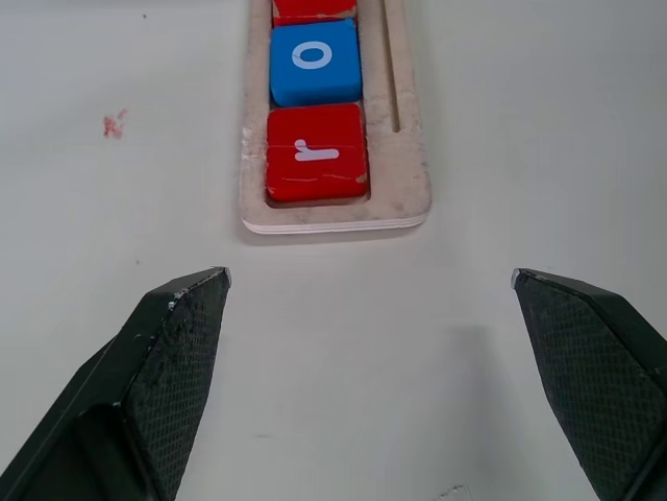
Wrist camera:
Relative to the camera, the spot at pixel (204, 192) sits at a depth of 13.8 cm.
Relative to the camera, the spot at pixel (324, 163) sits at a depth of 12.6 cm.
Relative to the camera, the spot at pixel (464, 166) sits at a depth of 13.5 cm.
The vector from the spot at pixel (204, 192) to the spot at pixel (324, 163) has a length of 4.3 cm.
The spot at pixel (171, 341) and the spot at pixel (388, 284) differ in depth, and the closer of them is the spot at pixel (171, 341).
The photo places the spot at pixel (354, 183) at a depth of 12.4 cm.
